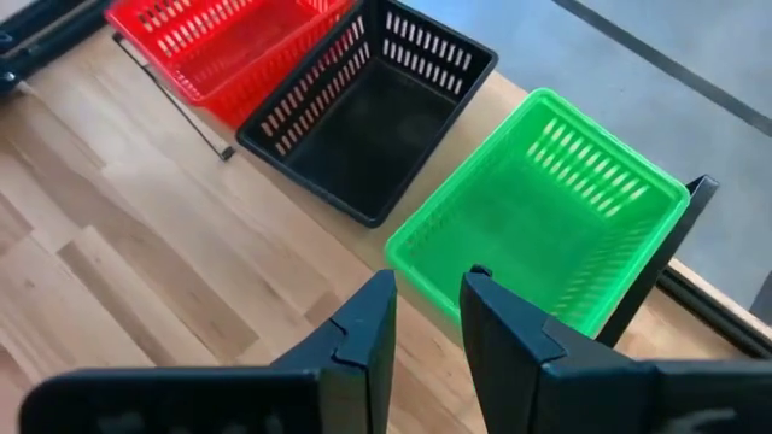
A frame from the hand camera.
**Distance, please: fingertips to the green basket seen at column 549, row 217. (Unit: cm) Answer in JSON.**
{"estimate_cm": 21.0}

